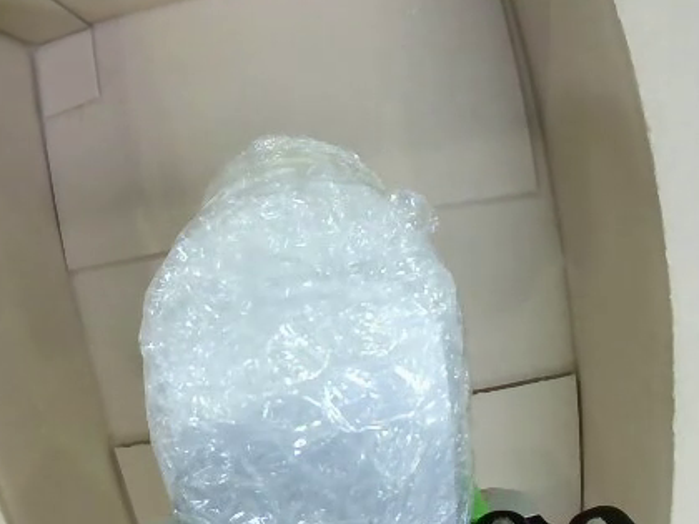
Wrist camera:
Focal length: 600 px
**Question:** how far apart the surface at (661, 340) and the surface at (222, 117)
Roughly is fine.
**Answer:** 21 centimeters

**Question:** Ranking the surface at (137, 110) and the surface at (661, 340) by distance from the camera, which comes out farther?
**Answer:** the surface at (137, 110)

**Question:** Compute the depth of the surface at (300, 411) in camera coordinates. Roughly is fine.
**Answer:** 9 centimeters

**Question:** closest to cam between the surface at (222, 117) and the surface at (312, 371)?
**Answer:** the surface at (312, 371)

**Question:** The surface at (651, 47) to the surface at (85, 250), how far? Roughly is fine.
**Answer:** 27 centimeters

